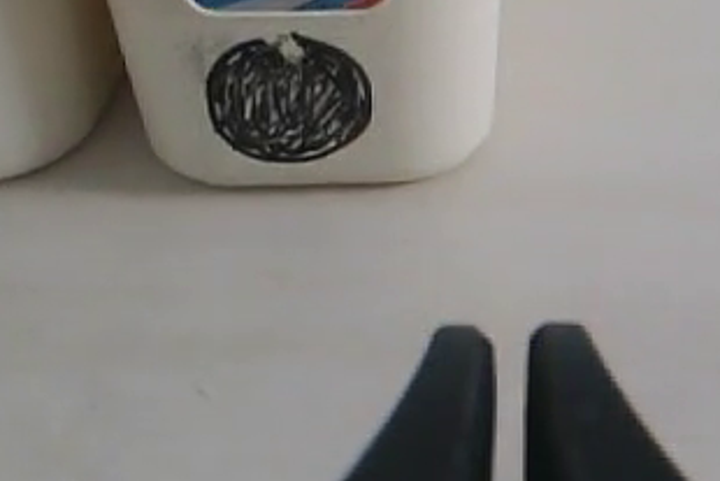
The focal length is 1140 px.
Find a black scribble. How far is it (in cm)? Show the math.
Pixel: (289, 98)
Endpoints: (207, 97), (370, 97)
Apparent size = 370 - 207 = 163 px
Real size ~ 6.6 cm
Distance = focal length * real size / apparent size = 1140 * 6.6 / 163 = 46.2 cm
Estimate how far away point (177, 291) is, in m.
0.44
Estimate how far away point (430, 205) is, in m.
0.49
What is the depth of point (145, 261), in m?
0.46
